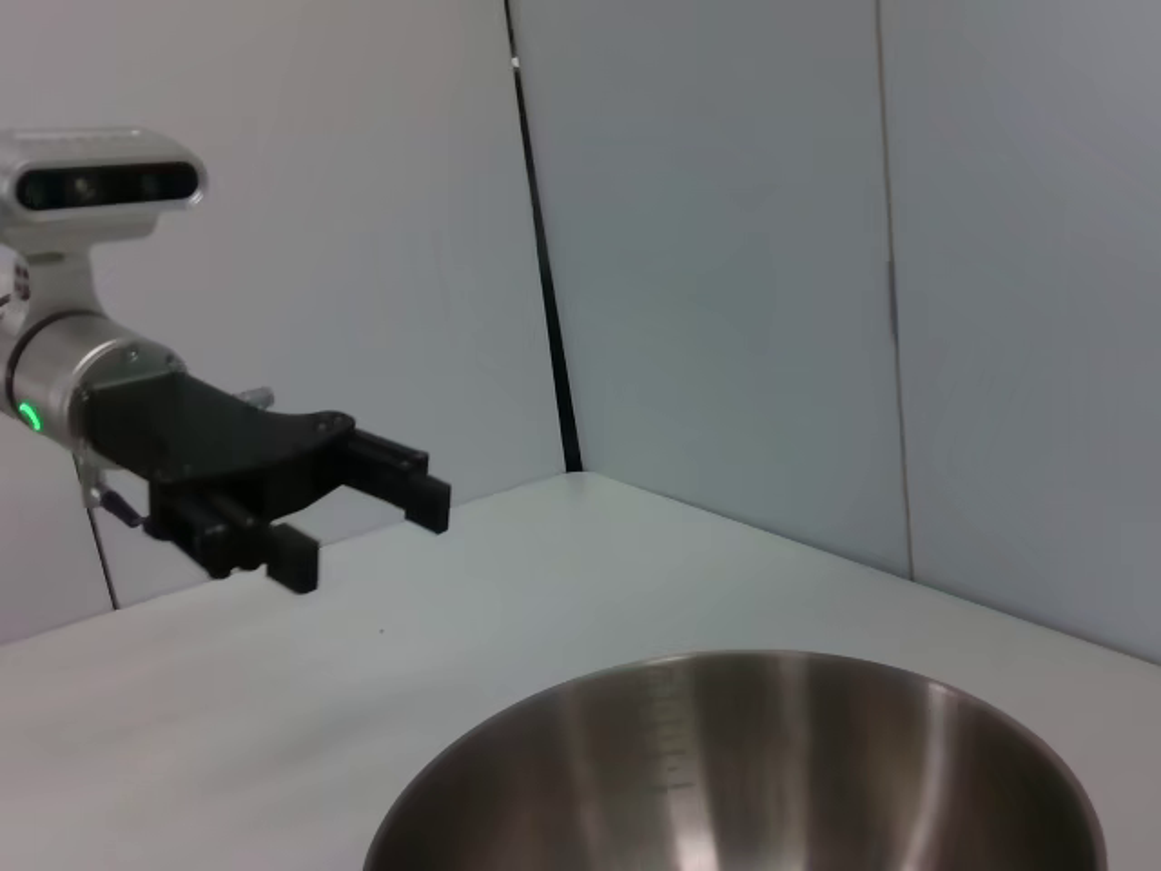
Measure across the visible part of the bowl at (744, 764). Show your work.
Physical size ≈ 20.8 cm
Edges: (434, 760), (1062, 760)
Size in the image = 1062 - 434 = 628 px
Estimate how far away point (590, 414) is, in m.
1.004
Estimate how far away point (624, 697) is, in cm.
43.6
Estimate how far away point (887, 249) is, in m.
0.650
